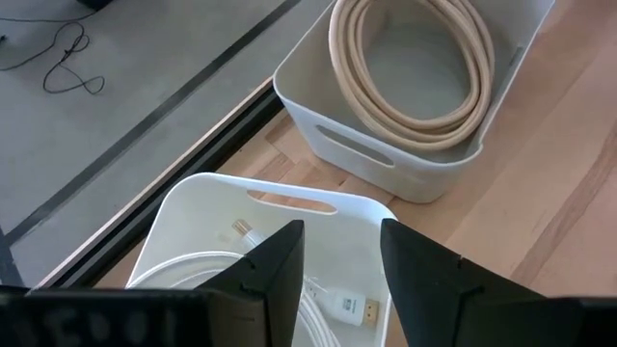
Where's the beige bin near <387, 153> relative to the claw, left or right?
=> Hmm, right.
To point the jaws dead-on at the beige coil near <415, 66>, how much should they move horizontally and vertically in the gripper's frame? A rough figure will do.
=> The offset is 9cm to the right and 5cm up.
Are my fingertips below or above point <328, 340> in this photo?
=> In the photo, the fingertips are above point <328, 340>.
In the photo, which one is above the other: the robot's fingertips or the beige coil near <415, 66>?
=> In the photo, the beige coil near <415, 66> is above the robot's fingertips.
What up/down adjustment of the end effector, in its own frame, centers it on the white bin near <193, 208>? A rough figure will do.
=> In the gripper frame, the vertical correction needed to align with the white bin near <193, 208> is 3cm down.
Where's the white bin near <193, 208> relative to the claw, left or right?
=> Left, that's it.
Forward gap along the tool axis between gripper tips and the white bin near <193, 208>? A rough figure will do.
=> Around 8cm to go.
